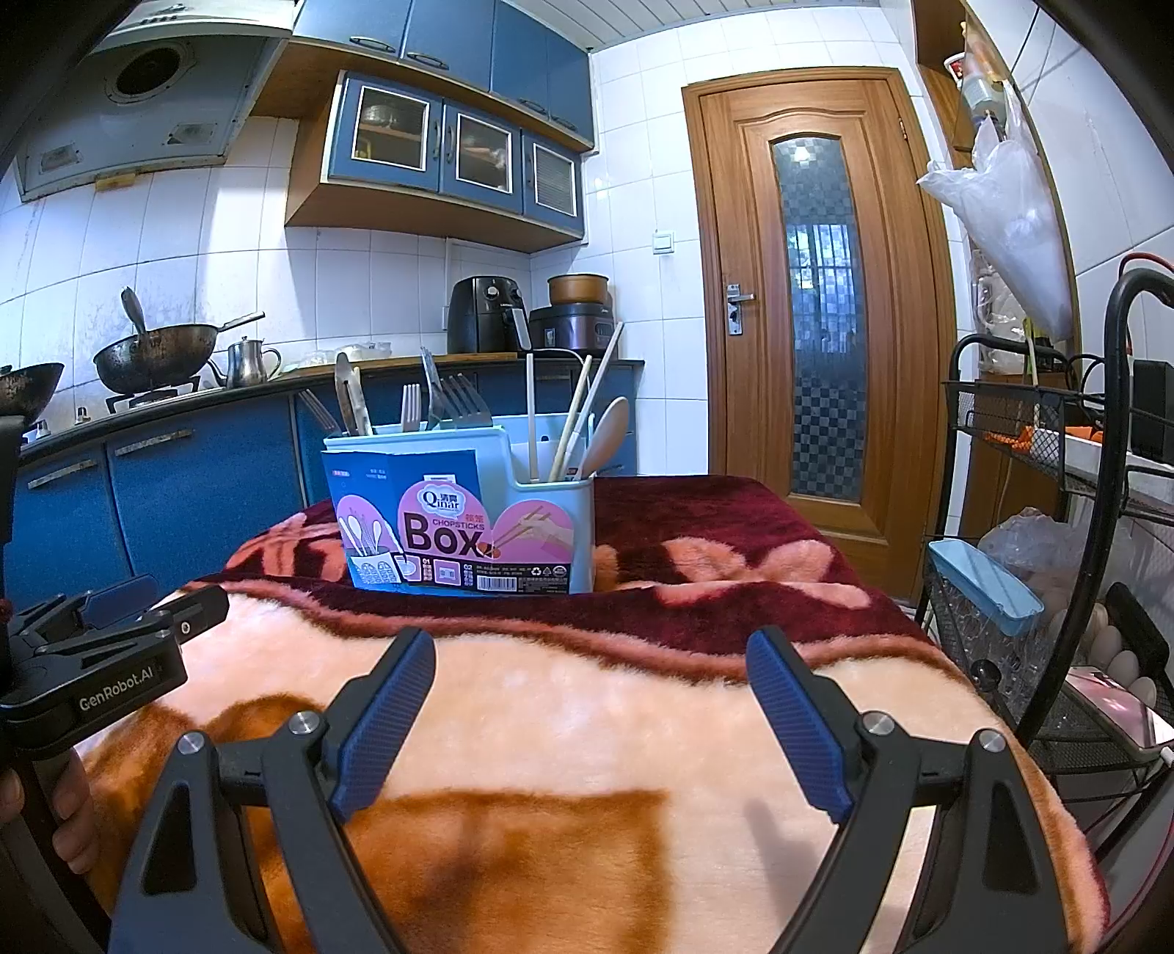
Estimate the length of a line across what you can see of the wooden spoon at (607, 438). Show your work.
Actual size ~ 5.2 cm
Edges: (588, 477), (627, 399)
Size in pixels = sqrt((627 - 588)**2 + (477 - 399)**2) = 87 px
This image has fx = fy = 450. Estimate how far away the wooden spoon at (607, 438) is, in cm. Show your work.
Distance = focal length * actual size / size in pixels = 450 * 5.2 / 87 = 26.9 cm
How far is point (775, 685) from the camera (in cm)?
9.1
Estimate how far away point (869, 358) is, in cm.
115.3
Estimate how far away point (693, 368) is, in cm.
150.9
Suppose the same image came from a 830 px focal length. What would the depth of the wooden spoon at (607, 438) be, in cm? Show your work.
Distance = focal length * actual size / size in pixels = 830 * 5.2 / 87 = 49.6 cm
